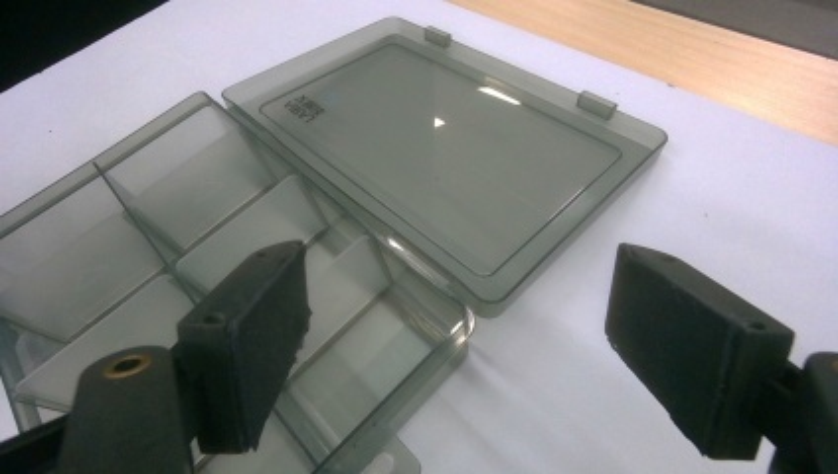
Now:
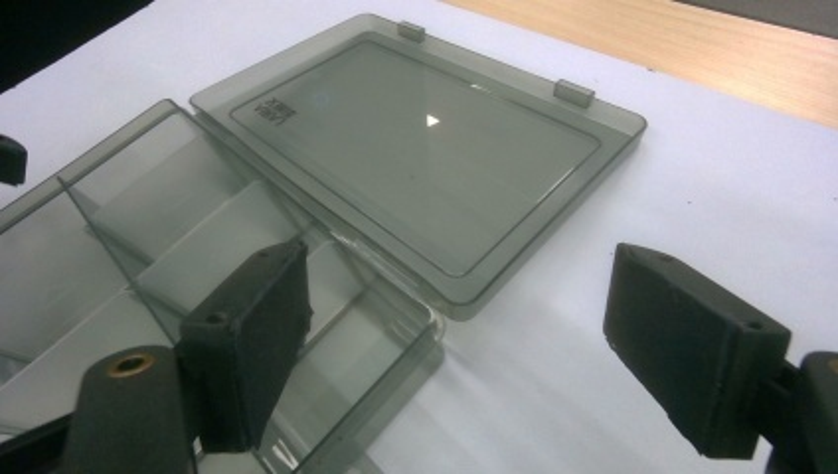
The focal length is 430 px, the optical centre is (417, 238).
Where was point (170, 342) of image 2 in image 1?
hidden
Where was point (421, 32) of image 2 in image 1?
[448, 38]
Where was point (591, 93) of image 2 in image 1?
[614, 106]
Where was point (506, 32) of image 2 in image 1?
[531, 42]
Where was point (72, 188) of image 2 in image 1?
[107, 174]
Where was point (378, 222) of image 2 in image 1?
[404, 220]
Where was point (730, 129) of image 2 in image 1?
[747, 146]
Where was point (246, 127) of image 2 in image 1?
[276, 123]
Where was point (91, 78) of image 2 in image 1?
[119, 67]
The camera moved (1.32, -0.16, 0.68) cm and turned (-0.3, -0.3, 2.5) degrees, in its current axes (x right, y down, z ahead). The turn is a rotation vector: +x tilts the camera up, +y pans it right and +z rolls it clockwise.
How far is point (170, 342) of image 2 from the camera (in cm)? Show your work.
In image 1: hidden, so can't triangulate
Depth by eye ≈ 18.3 cm
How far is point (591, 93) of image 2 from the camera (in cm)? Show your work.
In image 1: (614, 106)
Lens distortion: small
With the camera's turn undone = (614, 106) rotated by (0.3, 0.3, -2.5) degrees = (611, 95)
Parallax in x = 611 - 591 = 20 px
Pixels from centre = 611 - 417 = 194 px
Depth = (focal length * move right - pixels from centre * move ahead) / parallax = (430 * 1.32 - 194 * 0.68) / 20 = (567.6 - 131.92) / 20 = 435.68 / 20 = 21.8 cm
